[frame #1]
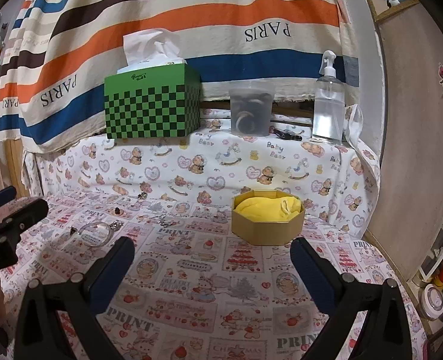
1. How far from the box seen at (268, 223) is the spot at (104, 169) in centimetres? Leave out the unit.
36.4
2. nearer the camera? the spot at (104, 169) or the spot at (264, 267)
spot at (264, 267)
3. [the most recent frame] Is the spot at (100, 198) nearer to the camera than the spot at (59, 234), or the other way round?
spot at (59, 234)
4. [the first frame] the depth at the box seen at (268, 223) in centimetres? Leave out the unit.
23.9
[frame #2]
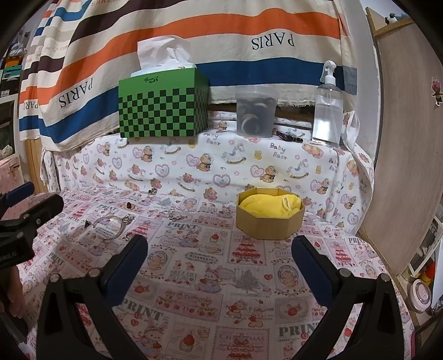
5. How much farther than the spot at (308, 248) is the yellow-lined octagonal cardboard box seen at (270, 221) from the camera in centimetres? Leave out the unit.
15.3
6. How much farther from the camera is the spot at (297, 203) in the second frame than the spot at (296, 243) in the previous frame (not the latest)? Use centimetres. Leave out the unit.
17.4
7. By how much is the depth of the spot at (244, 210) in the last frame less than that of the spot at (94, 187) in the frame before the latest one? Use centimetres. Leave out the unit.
12.9
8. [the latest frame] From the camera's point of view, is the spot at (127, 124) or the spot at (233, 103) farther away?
spot at (233, 103)
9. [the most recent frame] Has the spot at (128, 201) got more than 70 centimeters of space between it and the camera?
No.
